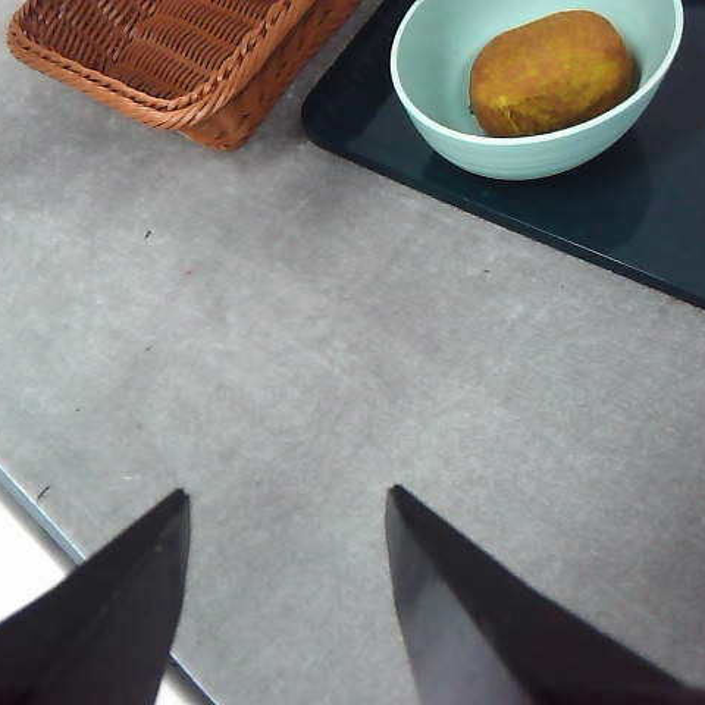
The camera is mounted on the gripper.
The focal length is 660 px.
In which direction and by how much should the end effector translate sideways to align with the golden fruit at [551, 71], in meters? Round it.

Right 0.12 meters.

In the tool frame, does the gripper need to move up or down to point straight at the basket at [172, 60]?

Up.

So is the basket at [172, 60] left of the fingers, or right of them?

Left.

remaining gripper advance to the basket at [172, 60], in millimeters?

About 379 millimeters.

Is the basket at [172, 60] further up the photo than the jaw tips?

Yes.

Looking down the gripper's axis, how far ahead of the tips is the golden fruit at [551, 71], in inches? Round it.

About 8 inches.

